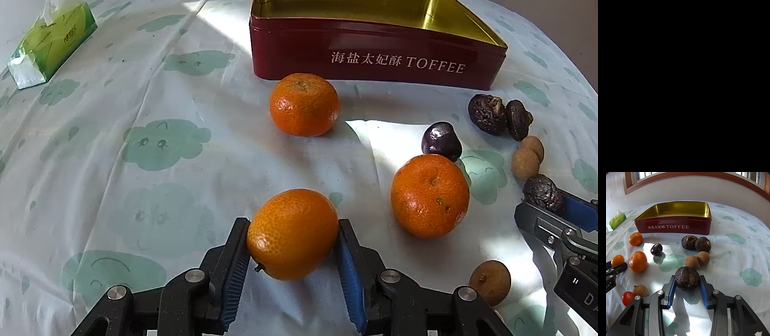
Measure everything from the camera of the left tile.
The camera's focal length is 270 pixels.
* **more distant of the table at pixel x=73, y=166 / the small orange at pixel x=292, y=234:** table
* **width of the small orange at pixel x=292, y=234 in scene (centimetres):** 3.8
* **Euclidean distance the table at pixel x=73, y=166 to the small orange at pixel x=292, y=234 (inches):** 6.8
